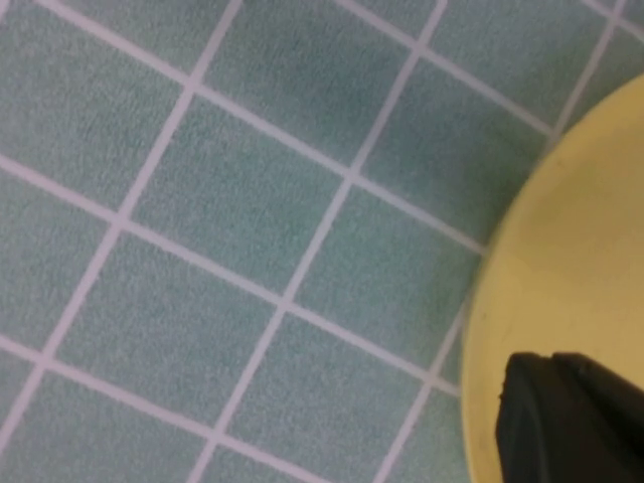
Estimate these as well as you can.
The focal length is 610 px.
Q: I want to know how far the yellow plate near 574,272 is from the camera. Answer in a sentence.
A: Along the camera's viewing axis, the yellow plate near 574,272 is 18.3 cm out.
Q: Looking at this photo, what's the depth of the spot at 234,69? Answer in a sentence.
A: Measured from the camera, the spot at 234,69 is 17.0 cm away.
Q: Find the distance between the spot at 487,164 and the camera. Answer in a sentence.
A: From the viewpoint of this photo, the spot at 487,164 is 17.6 cm away.
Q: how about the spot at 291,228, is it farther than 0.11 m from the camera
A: Yes
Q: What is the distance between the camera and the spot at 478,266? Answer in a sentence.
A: From the lens, the spot at 478,266 is about 17.8 cm away.
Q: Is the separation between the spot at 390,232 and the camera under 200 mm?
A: Yes
